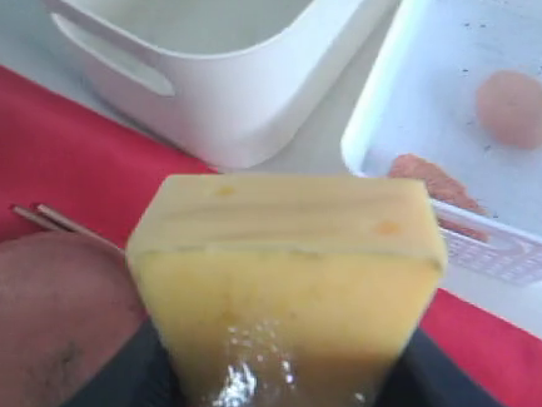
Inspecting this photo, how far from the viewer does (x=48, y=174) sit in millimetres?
409

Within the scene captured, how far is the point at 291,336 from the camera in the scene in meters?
0.093

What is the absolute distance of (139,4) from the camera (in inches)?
18.01

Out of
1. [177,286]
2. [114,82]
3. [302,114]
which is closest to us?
[177,286]

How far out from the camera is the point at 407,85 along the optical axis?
1.390 feet

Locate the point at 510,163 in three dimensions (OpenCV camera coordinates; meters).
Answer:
(0.154, -0.026, 0.398)

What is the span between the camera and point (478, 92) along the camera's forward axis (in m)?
0.419

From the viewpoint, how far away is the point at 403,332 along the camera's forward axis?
0.092 m

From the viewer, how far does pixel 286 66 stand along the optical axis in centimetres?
30.7

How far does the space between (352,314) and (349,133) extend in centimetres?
23.9

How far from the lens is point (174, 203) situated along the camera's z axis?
95mm

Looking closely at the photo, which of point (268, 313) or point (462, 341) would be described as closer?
point (268, 313)

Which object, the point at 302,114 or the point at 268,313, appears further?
the point at 302,114

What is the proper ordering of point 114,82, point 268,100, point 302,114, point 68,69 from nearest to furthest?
point 268,100 < point 114,82 < point 302,114 < point 68,69

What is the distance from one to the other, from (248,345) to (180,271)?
1.7 centimetres

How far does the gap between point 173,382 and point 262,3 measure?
40.0cm

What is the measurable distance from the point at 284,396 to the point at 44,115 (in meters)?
0.369

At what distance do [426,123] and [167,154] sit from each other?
0.174 m

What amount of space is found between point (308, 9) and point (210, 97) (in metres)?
0.066

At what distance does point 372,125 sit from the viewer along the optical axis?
393mm

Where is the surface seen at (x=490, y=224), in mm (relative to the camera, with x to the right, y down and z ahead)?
(105, 10, 296)

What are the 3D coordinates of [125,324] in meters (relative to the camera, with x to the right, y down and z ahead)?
(-0.085, 0.071, 0.364)

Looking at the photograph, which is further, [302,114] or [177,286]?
[302,114]
